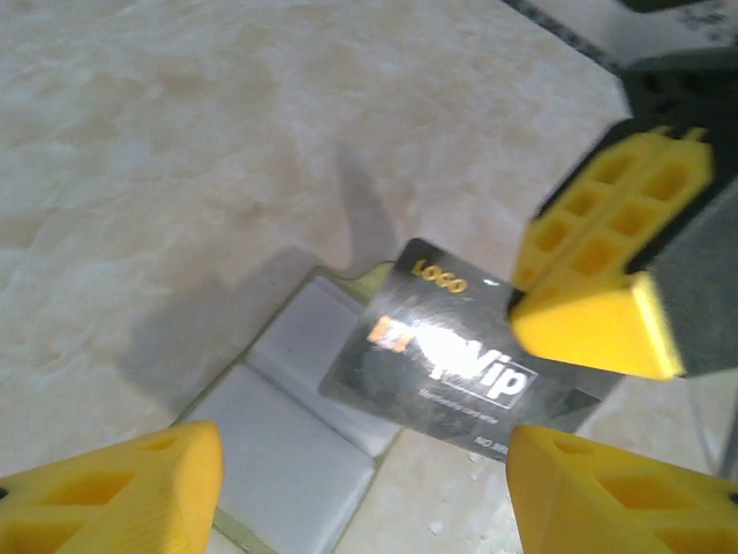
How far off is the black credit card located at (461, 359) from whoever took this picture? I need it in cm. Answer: 13.1 centimeters
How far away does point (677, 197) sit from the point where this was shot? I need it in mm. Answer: 100 millimeters
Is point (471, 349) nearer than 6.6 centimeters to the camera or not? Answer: no
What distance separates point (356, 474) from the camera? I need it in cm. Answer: 24.9 centimeters
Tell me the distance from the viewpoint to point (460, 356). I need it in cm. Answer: 13.1 centimeters
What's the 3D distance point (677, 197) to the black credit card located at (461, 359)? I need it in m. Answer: 0.066 meters
